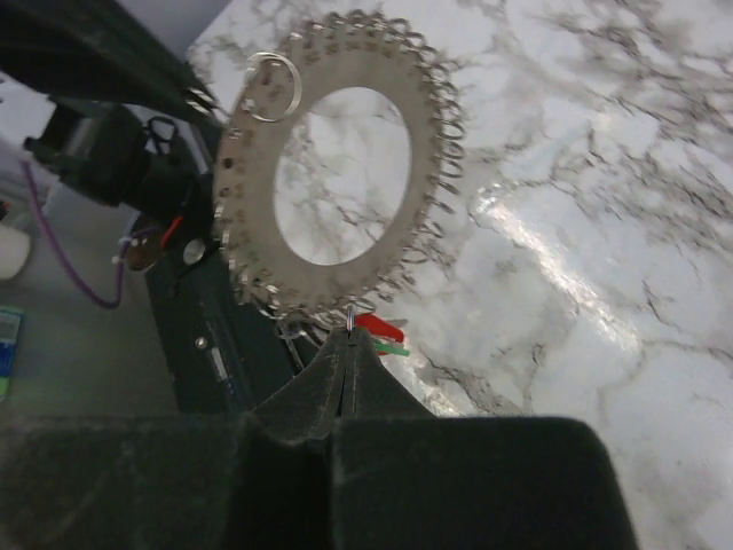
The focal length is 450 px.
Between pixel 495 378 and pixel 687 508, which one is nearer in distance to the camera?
pixel 687 508

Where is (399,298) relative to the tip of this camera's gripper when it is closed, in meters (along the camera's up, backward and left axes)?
(0.004, -0.189, -0.028)

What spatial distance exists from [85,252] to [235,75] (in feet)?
1.001

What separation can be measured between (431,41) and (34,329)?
60.6 centimetres

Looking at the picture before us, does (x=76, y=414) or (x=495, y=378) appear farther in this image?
(x=76, y=414)

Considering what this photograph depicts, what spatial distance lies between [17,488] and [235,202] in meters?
0.163

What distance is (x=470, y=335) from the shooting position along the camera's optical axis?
0.991 feet

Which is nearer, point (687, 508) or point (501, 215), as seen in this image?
point (687, 508)

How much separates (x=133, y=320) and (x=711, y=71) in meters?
0.548

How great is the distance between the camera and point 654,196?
0.273m

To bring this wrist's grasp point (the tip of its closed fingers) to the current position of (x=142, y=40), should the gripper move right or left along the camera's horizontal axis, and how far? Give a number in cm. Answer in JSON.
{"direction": "left", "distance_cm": 6.7}

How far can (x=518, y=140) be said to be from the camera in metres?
0.331

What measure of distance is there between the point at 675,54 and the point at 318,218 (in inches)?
11.31

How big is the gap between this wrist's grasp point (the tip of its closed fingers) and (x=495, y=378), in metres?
0.167

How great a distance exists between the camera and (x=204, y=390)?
0.404 metres

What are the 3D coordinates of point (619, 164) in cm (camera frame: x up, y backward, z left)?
(7.3, -28.9, -16.2)

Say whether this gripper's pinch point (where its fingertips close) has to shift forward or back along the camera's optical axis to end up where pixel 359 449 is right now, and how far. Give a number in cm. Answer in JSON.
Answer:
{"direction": "back", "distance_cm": 11.7}

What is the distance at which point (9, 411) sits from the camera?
558 mm

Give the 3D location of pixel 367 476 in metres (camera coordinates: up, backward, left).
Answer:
(-0.014, -0.031, 0.000)

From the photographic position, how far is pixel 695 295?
0.246 m

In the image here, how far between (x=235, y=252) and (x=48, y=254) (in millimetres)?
602

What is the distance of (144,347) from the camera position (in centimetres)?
46.5

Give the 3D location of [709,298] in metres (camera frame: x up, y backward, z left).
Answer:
(-0.012, -0.243, -0.186)

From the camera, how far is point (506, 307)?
296 millimetres

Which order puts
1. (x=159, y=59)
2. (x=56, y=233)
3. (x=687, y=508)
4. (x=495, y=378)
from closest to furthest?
(x=159, y=59) → (x=687, y=508) → (x=495, y=378) → (x=56, y=233)

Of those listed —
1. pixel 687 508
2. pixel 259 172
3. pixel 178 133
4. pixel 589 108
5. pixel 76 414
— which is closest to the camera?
pixel 259 172

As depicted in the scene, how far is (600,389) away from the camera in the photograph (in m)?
0.254
